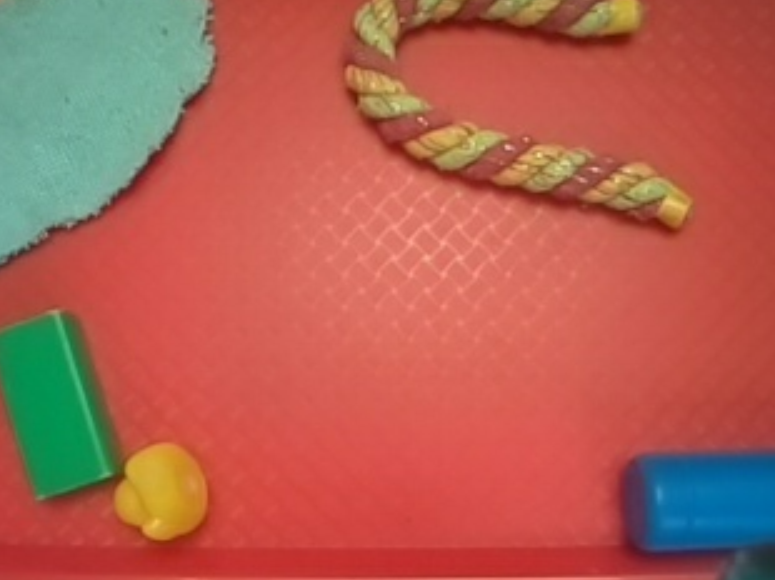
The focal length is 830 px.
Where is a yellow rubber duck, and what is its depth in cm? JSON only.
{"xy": [163, 496], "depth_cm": 27.7}
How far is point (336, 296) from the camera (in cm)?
29.4
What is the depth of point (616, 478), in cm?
29.1
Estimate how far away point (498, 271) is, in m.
0.296
